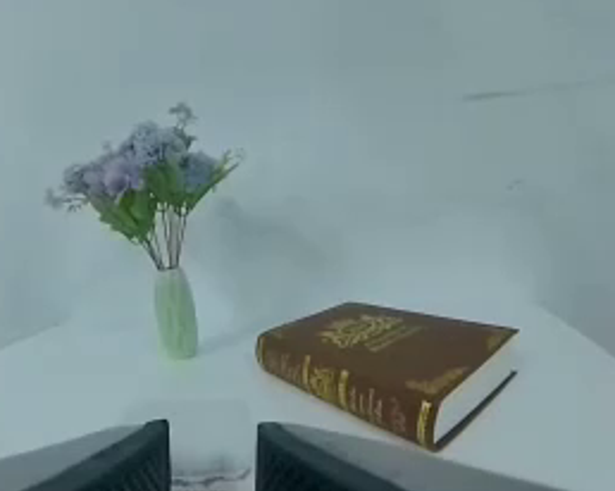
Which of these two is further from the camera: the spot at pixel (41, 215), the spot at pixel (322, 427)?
The spot at pixel (41, 215)
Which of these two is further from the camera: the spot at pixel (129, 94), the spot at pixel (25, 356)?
The spot at pixel (129, 94)
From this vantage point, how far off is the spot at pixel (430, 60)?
547 mm
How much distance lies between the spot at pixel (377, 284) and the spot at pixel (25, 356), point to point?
615 mm
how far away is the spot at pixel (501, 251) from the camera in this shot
570 mm
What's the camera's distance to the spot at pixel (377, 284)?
598 mm
